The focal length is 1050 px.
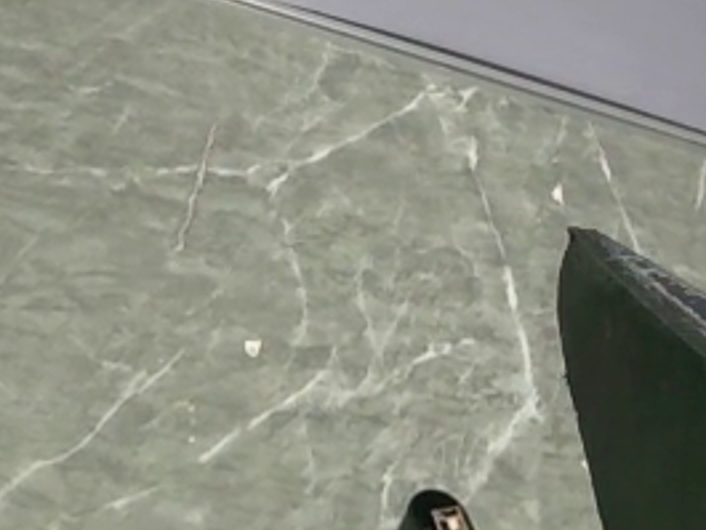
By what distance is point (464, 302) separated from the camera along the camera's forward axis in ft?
1.90

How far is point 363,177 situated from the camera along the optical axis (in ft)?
2.03

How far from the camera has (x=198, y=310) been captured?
51.4 centimetres

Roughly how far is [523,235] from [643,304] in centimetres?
52.0

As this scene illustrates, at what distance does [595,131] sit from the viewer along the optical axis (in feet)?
2.40

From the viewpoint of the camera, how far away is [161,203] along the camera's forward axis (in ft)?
1.81

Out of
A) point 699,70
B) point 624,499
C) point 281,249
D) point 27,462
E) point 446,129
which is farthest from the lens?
point 699,70

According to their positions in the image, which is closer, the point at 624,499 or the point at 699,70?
the point at 624,499

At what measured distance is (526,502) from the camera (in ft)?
1.66

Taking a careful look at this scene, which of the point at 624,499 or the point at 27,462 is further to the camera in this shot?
the point at 27,462

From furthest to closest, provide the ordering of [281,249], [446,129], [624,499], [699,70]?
[699,70]
[446,129]
[281,249]
[624,499]

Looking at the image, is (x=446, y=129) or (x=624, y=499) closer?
(x=624, y=499)

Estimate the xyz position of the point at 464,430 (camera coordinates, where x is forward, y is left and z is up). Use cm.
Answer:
(52.1, -5.3, -7.8)

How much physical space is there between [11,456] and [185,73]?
280mm

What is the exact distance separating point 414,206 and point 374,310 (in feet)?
0.30

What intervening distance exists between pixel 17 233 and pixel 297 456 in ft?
0.57

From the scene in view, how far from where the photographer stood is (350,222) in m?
0.59

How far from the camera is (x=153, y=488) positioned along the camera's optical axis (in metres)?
0.45

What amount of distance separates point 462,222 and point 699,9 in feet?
0.81

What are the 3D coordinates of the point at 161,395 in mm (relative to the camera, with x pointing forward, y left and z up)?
(477, 87, -57)

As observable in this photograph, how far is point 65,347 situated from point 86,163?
121 millimetres

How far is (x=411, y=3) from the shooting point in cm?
71.8

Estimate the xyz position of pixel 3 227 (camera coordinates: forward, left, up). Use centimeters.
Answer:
(50.7, 17.2, 1.9)
